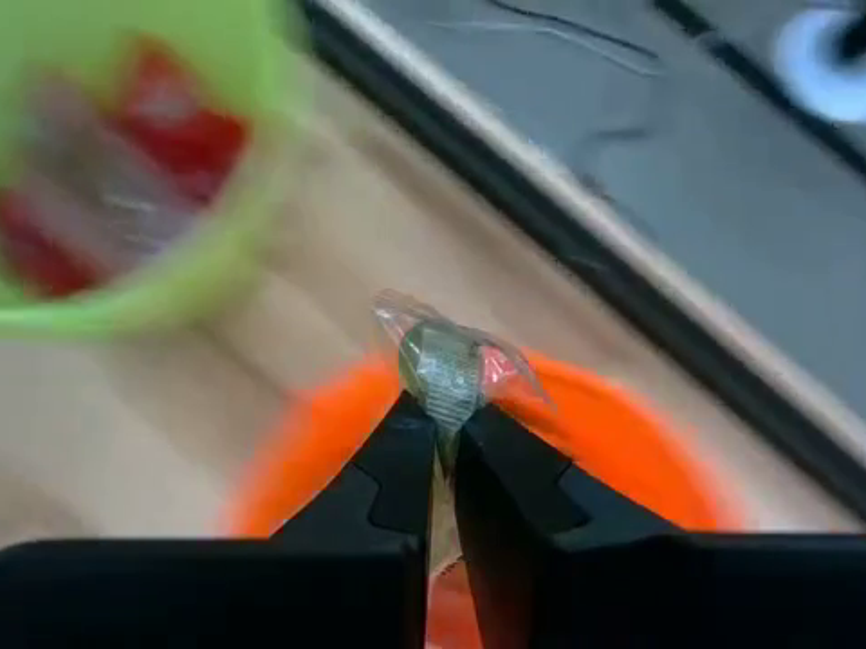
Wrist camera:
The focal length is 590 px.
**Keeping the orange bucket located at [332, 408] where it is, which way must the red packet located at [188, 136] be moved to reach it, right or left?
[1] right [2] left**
[1] right

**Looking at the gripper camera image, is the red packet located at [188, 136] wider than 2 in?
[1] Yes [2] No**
[2] No

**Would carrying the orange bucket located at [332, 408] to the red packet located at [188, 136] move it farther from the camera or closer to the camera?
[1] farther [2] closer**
[1] farther

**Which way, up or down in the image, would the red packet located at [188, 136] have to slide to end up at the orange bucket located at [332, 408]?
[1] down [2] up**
[1] down

